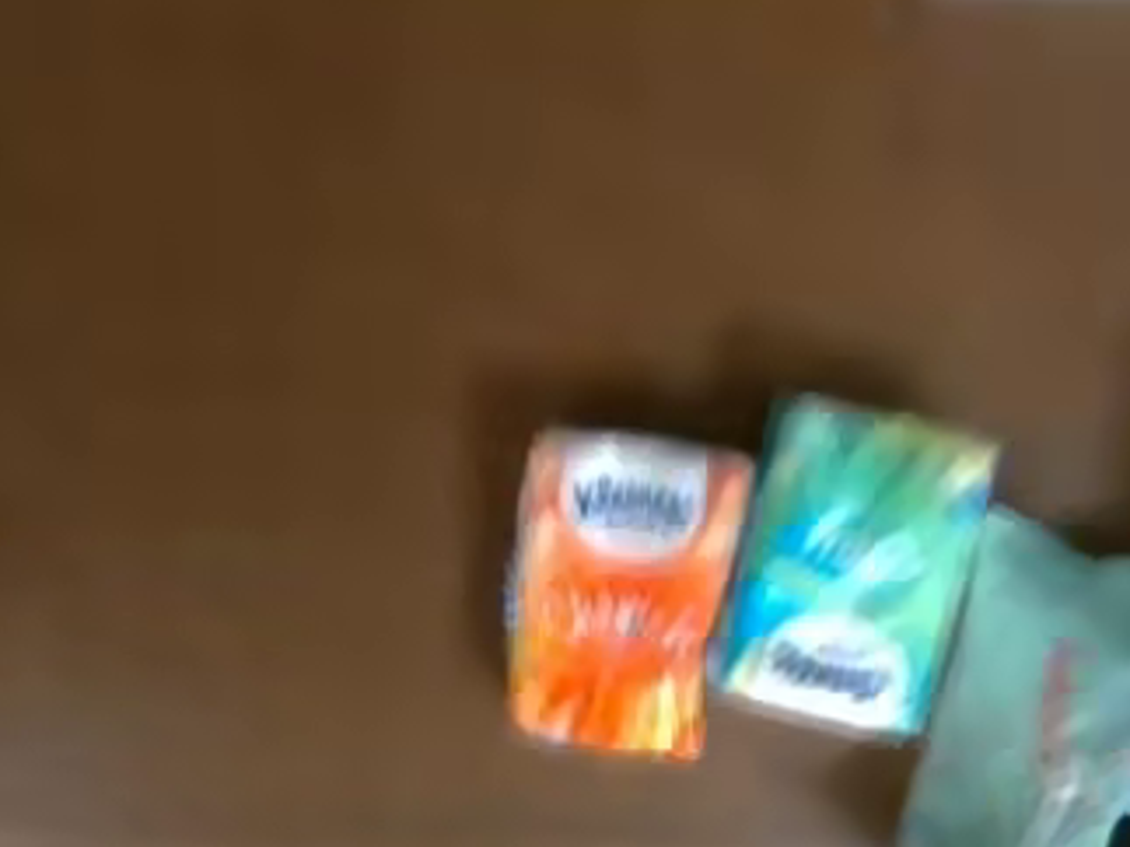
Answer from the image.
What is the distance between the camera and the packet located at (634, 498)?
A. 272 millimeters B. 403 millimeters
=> A
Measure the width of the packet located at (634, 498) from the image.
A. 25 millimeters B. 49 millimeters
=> B
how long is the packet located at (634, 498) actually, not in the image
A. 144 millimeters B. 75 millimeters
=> B
